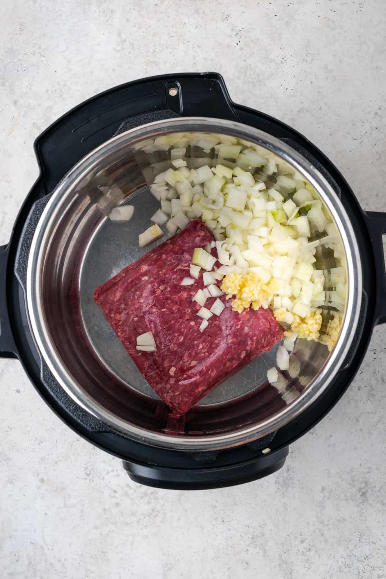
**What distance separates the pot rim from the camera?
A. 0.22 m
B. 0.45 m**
B

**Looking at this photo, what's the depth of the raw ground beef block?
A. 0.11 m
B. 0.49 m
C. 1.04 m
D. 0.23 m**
B

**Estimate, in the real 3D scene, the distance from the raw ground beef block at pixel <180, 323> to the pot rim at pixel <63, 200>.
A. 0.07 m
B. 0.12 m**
B

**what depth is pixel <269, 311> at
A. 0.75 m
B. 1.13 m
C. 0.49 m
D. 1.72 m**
C

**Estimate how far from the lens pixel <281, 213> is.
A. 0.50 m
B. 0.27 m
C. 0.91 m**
A

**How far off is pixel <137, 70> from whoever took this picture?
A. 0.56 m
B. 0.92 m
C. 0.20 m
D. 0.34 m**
A

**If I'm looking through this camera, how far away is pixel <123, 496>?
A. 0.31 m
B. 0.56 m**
B

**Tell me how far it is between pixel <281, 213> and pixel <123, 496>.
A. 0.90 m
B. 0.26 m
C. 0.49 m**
B

